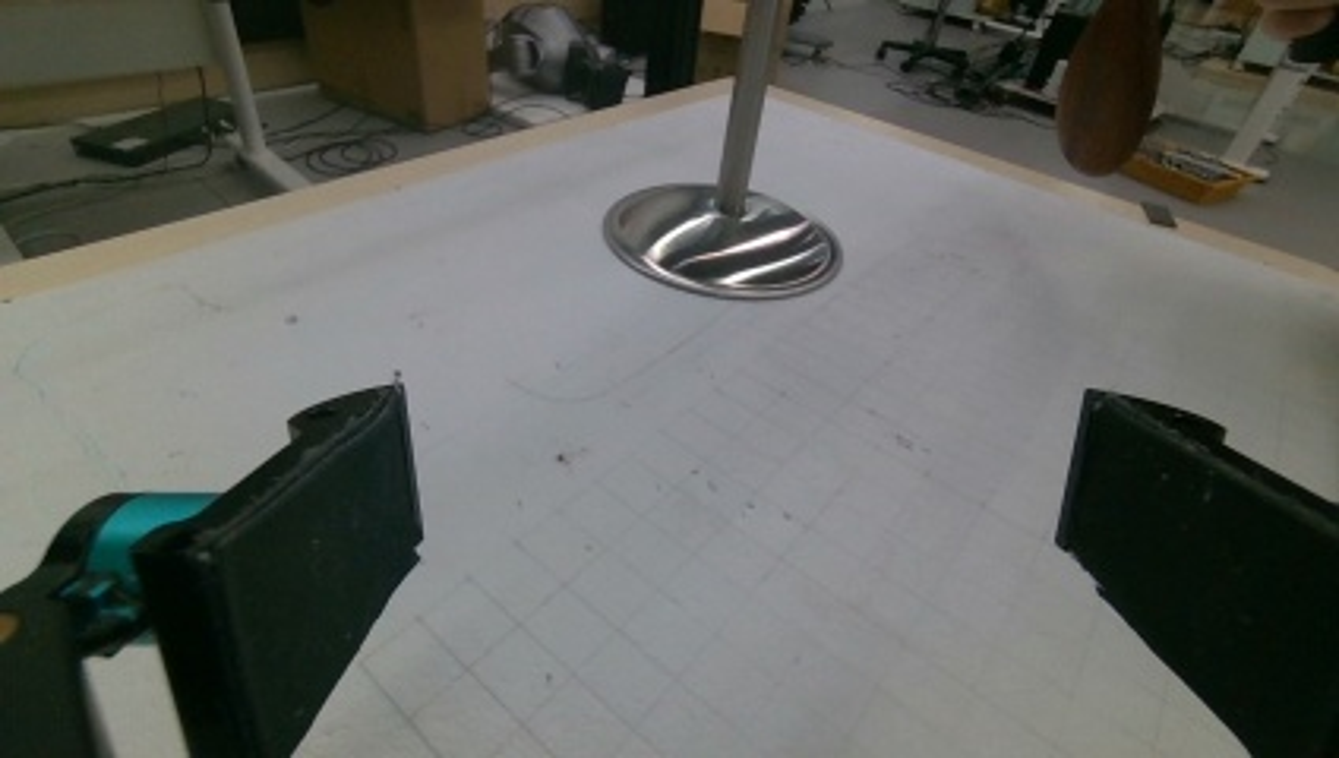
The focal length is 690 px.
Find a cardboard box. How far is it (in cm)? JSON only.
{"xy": [396, 55], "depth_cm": 205.4}
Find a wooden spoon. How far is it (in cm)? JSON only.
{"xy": [1110, 86], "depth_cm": 35.7}
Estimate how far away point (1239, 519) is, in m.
0.068
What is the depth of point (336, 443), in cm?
7.1
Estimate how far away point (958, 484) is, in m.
0.284
